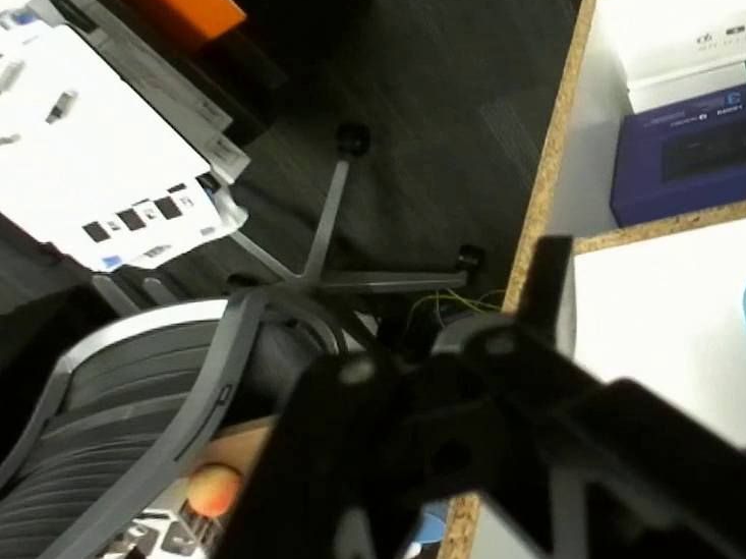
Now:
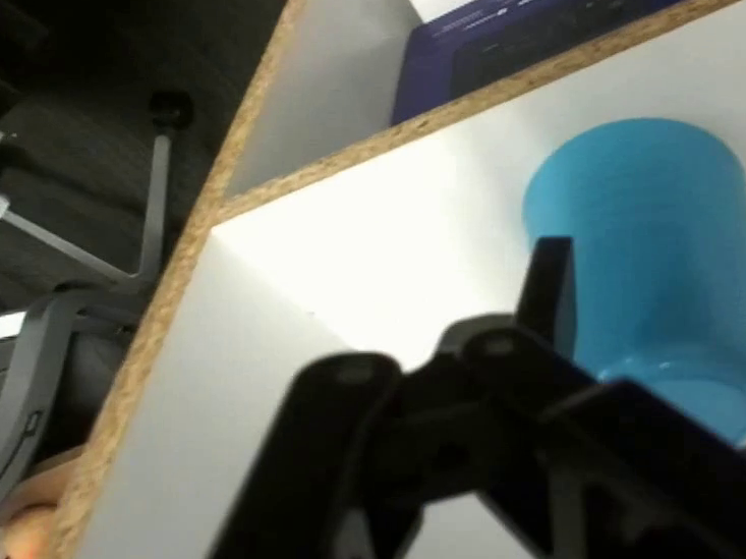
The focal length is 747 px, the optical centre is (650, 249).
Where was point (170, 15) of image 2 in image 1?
[367, 61]
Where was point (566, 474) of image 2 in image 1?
on the gripper
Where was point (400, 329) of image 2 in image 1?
hidden
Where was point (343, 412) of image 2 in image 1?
on the gripper
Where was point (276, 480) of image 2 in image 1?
on the gripper
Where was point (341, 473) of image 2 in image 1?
on the gripper
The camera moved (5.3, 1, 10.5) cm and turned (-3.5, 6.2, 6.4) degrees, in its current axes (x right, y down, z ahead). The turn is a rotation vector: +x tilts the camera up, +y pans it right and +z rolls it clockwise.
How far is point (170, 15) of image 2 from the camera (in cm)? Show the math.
Same point in image 1: (367, 61)
Lens distortion: small
Corrected for the turn = (367, 61) rotated by (3.5, -6.2, -6.4) degrees = (241, 41)
Disparity in x = 241 − 170 = 71 px
Pixels from centre = 241 − 650 = -409 px
Depth = (focal length × move right − pixels from centre × move ahead) / disparity = (747 × 5.3 − (-409) × 10.5) / 71 = (3959.1 − (-4294.5)) / 71 = 8253.6 / 71 = 116.2 cm
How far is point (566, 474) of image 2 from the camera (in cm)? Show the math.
Same point in image 1: it moves with the camera, so can't triangulate
Estimated depth ≈ 9.0 cm
